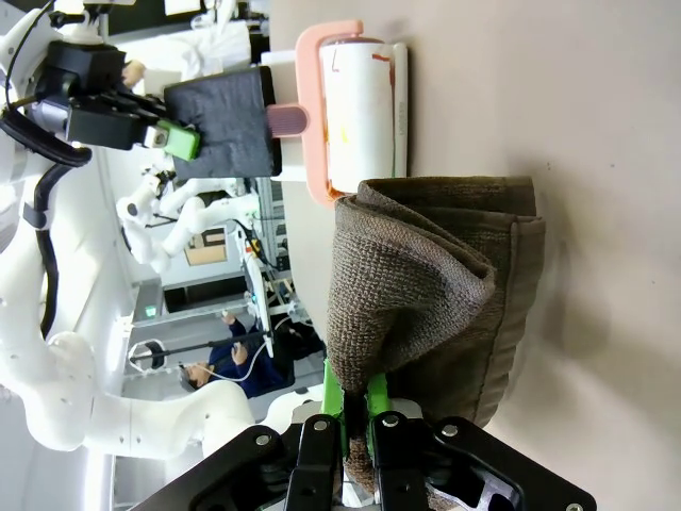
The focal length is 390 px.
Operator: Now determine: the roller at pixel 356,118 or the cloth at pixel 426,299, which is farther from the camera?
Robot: The roller
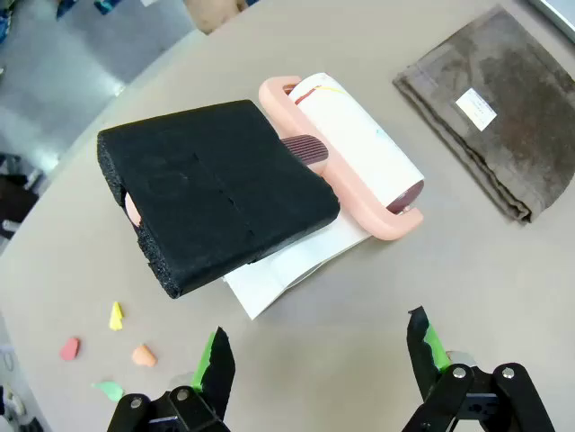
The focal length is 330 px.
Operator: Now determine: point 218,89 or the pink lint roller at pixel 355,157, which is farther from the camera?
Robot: Point 218,89
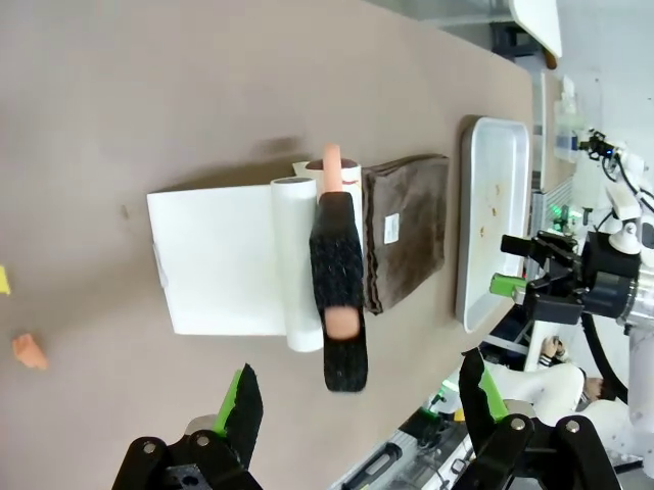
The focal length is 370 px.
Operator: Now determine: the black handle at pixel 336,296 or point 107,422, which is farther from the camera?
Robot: Point 107,422
